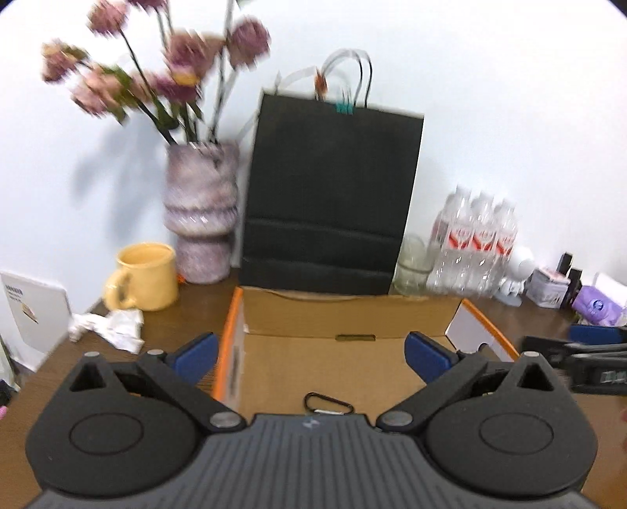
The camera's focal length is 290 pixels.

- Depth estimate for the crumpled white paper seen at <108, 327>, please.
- 31.5cm
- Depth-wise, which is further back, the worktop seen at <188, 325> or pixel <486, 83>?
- pixel <486, 83>
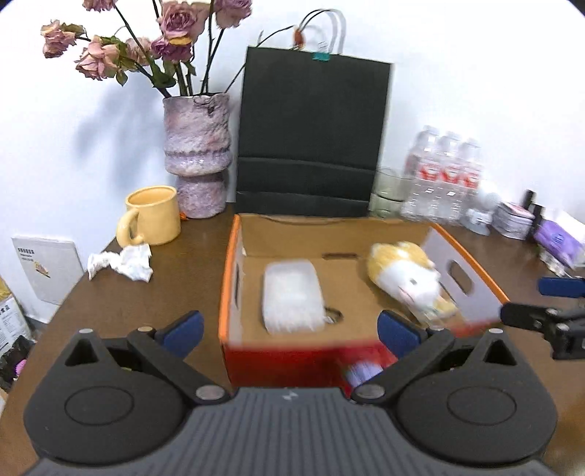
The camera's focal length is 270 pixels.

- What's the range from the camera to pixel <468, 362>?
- 6.5cm
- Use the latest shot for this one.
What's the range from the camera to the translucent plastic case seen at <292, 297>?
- 28.5cm
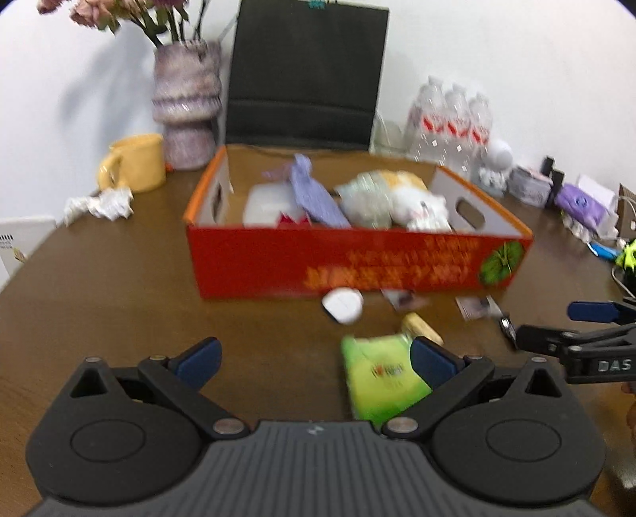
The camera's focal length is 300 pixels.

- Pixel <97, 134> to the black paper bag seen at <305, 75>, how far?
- 51.0cm
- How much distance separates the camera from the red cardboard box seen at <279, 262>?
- 21.8cm
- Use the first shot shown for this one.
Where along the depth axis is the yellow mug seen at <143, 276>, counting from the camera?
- 37.0cm
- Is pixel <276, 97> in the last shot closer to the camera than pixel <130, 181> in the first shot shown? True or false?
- true
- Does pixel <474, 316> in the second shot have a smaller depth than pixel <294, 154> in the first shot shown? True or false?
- true
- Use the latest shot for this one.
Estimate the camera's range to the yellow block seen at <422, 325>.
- 20.4cm
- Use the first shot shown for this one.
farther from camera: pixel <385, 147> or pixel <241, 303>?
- pixel <385, 147>
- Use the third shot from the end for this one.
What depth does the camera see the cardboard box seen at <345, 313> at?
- 38.8cm
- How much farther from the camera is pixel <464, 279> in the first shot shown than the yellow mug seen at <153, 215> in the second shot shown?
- 17.9cm
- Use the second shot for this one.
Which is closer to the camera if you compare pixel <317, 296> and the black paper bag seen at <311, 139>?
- pixel <317, 296>
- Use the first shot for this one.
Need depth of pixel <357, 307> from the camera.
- 38.6cm
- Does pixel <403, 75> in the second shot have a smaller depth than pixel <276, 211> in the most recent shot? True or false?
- false
